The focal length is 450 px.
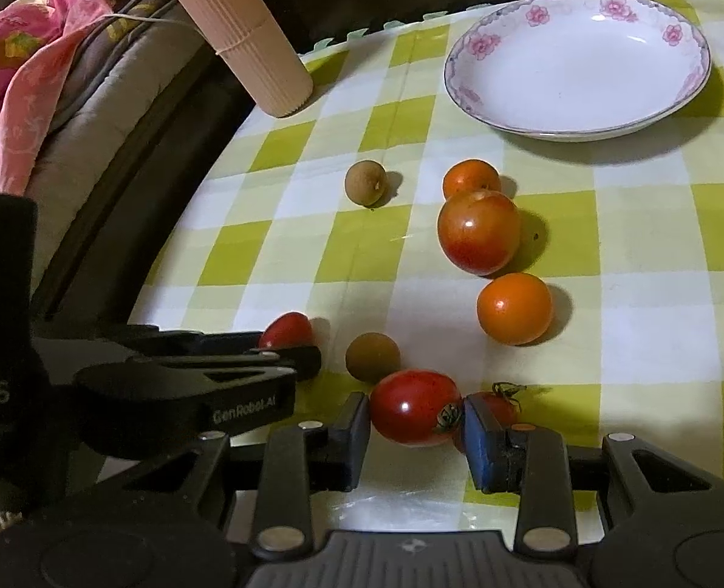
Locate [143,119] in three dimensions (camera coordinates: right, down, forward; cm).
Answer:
(-21.6, -16.7, 38.0)

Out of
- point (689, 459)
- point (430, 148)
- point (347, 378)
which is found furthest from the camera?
point (430, 148)

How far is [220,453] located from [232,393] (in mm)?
65

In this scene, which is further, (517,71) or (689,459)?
(517,71)

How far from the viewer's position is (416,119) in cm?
32.1

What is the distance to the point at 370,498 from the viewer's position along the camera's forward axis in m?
0.197

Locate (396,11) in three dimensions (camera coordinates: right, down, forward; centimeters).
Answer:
(2.8, -29.8, 41.0)

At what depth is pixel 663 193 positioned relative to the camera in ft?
0.660

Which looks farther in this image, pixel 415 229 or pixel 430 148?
pixel 430 148

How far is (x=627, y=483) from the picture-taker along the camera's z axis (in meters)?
0.063

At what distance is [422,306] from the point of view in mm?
238

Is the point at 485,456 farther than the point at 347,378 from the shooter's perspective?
No

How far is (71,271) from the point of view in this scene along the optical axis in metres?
0.327

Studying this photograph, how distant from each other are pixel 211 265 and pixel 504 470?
0.294m

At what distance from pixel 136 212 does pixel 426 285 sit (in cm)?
28.5

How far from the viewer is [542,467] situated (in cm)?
7.5

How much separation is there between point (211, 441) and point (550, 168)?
23.7cm

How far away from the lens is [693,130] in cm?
20.6

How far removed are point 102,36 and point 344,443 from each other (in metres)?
0.447

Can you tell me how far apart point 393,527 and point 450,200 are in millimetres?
160

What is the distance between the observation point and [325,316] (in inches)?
10.40

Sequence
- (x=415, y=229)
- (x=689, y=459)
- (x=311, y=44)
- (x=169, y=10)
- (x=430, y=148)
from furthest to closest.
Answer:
(x=311, y=44)
(x=169, y=10)
(x=430, y=148)
(x=415, y=229)
(x=689, y=459)

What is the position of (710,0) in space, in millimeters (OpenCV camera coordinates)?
(284, -254, 233)
